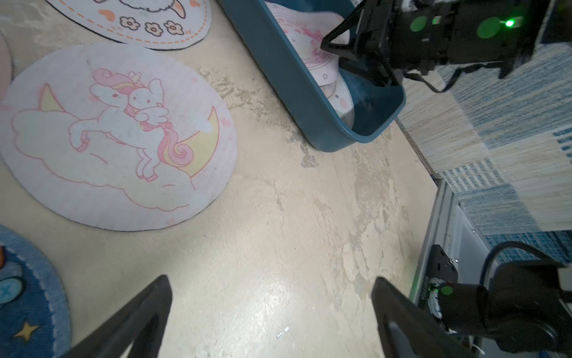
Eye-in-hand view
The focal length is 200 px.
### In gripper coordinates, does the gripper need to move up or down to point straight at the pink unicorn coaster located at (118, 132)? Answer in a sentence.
In the gripper frame, pointing straight at the pink unicorn coaster located at (118, 132) requires the gripper to move up.

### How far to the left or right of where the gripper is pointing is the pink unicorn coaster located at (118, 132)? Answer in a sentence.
The left/right gap between the gripper fingers and the pink unicorn coaster located at (118, 132) measures 5.4 in to the left.

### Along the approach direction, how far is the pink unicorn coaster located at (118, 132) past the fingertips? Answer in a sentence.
The pink unicorn coaster located at (118, 132) lies ahead of the gripper tips, along the gripper axis, by 4.3 in.

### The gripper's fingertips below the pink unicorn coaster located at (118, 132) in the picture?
Yes.

